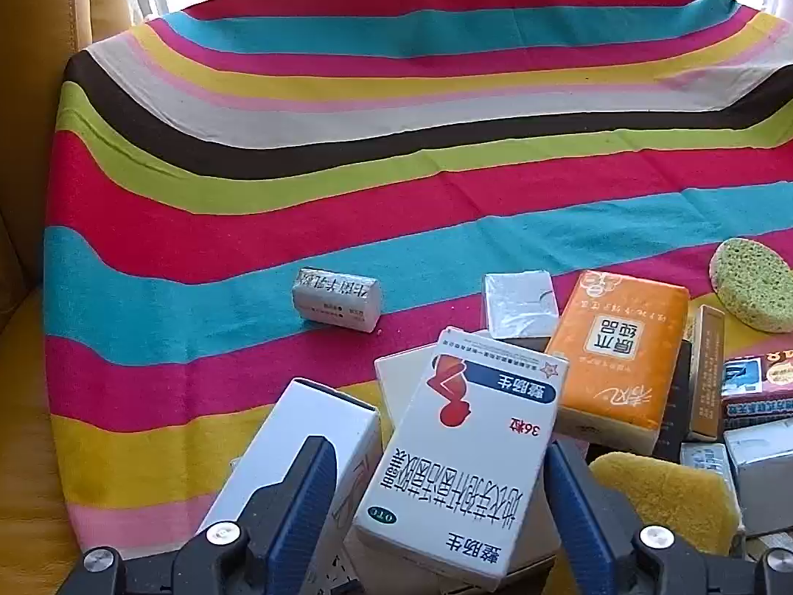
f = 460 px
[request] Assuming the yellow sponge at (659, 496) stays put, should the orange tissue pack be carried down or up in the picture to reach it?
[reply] down
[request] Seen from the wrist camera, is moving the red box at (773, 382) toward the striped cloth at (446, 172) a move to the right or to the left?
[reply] left
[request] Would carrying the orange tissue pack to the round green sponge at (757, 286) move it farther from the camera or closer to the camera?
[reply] farther
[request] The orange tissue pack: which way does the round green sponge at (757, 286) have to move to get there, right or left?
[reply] left
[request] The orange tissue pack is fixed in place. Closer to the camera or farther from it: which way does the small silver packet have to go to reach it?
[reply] closer
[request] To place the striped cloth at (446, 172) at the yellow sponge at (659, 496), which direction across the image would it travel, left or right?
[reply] right
